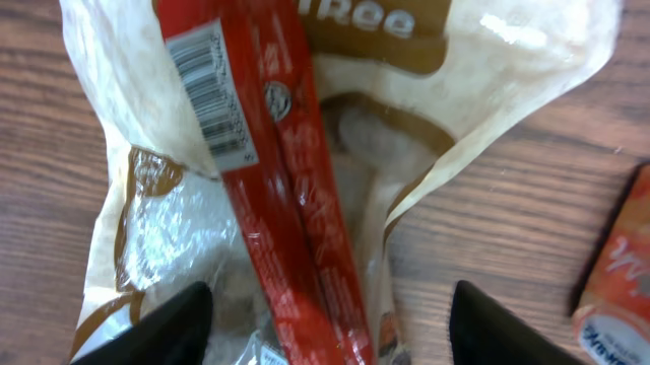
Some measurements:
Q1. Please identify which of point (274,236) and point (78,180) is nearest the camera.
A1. That's point (274,236).

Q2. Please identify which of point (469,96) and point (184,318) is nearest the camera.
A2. That's point (184,318).

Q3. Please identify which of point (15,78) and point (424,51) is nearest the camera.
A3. That's point (424,51).

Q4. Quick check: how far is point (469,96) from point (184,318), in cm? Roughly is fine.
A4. Best guess: 10 cm.

